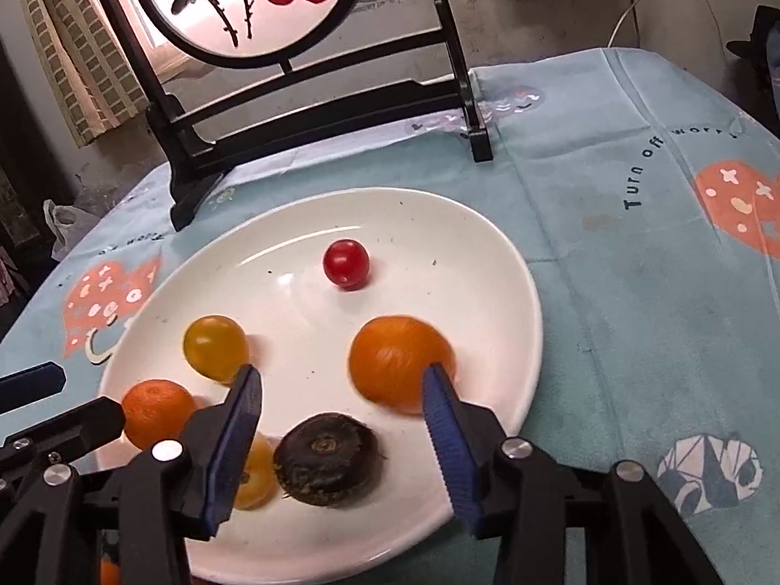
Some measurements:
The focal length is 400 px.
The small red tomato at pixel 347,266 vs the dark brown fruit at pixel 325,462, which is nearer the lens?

the dark brown fruit

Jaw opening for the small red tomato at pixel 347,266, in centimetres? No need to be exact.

3 centimetres

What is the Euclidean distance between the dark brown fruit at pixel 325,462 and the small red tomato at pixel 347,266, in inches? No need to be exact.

5 inches

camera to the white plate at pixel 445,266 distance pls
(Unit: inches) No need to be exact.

9 inches

